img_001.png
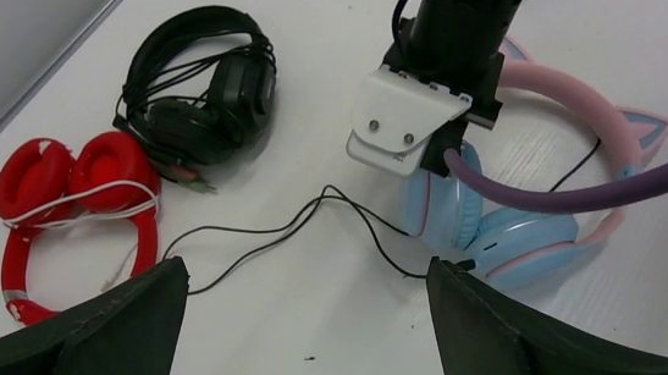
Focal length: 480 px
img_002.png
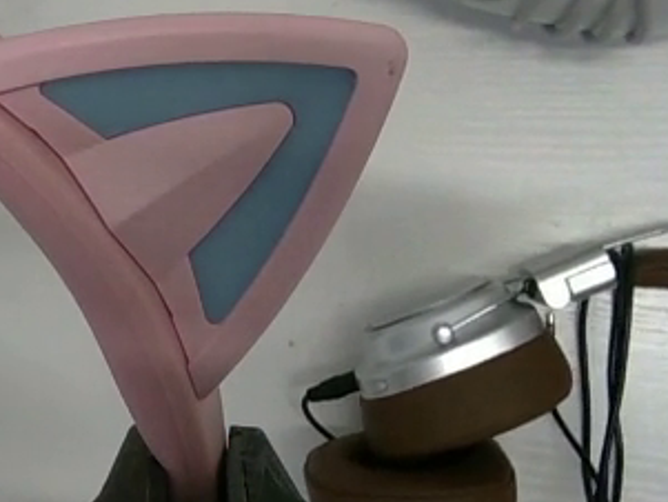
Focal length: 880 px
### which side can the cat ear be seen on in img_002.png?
left

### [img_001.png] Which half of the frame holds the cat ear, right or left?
right

